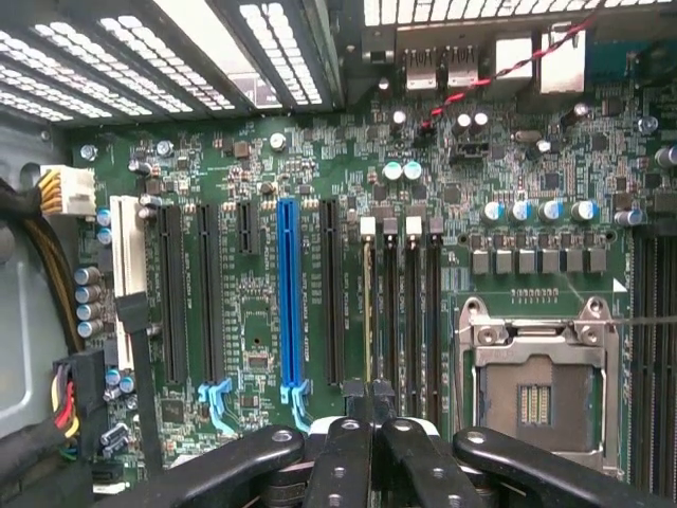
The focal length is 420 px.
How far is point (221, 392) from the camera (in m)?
0.209
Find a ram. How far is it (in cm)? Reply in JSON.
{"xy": [367, 319], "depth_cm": 20.4}
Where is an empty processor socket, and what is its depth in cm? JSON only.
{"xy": [540, 393], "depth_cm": 19.7}
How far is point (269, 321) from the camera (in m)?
0.212
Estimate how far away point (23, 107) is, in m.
0.183
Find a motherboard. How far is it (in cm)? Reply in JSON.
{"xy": [255, 339], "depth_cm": 21.3}
